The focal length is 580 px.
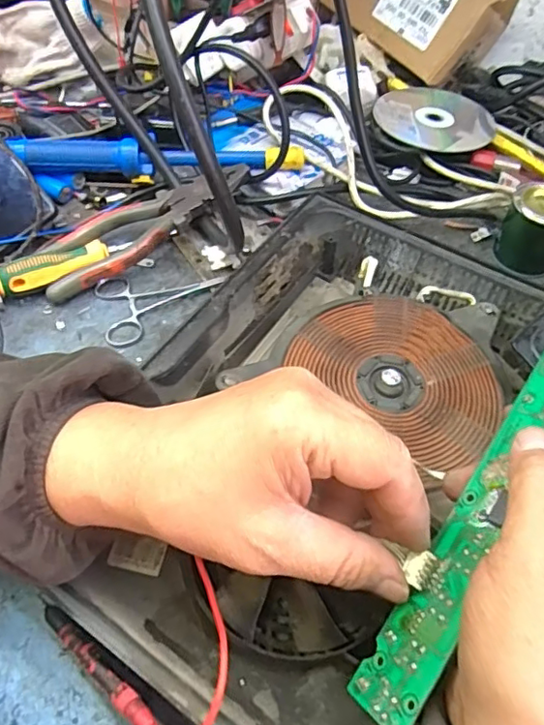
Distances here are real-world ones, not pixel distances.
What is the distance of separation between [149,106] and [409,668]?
54.5 centimetres

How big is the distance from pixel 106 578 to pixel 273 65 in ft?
1.616

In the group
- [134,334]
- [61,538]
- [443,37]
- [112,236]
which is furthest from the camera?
[443,37]

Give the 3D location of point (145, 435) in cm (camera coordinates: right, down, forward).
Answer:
(-5.5, 3.1, 25.7)

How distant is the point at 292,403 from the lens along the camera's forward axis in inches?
8.96

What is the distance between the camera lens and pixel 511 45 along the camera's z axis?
63.9 centimetres

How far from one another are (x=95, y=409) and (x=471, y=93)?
0.536m

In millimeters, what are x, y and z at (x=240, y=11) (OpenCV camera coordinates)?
(-32, -356, 557)

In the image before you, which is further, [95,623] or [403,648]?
[95,623]

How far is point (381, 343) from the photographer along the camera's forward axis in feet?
1.278

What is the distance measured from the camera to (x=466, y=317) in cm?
40.9

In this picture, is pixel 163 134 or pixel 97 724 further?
pixel 163 134

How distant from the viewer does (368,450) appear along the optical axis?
22.7cm

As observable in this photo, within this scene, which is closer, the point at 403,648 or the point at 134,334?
the point at 403,648

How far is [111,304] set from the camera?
0.469 m

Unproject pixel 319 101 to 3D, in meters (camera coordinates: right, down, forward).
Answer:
(0.049, -0.269, 0.571)

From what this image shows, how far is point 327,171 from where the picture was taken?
524mm

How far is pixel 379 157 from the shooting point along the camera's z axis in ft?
1.848

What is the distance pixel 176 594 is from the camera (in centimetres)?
32.9

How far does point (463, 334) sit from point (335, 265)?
13.3cm

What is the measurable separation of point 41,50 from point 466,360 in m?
0.578

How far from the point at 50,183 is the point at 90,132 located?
0.064 m

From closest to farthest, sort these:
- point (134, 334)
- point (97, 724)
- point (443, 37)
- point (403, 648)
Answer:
point (403, 648)
point (97, 724)
point (134, 334)
point (443, 37)
